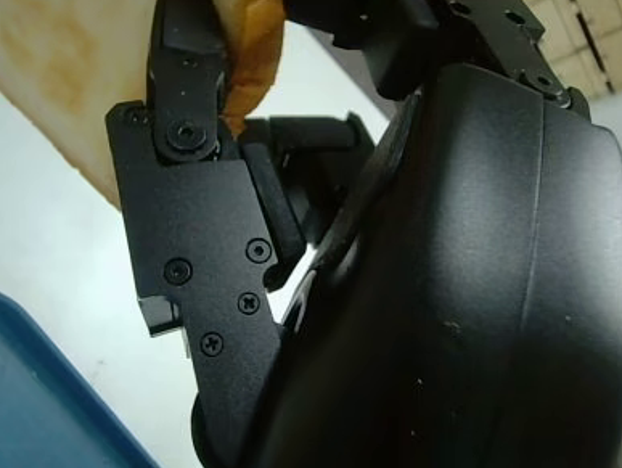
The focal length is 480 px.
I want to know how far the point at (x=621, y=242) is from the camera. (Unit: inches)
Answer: Around 2.6 inches.
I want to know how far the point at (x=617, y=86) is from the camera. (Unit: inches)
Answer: Around 135.0 inches.
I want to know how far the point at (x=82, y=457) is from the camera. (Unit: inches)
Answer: Around 8.9 inches.
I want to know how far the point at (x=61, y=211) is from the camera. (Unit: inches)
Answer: Around 10.0 inches.
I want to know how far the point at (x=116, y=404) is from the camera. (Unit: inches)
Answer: Around 9.8 inches.
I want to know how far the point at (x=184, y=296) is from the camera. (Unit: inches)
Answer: Around 2.8 inches.
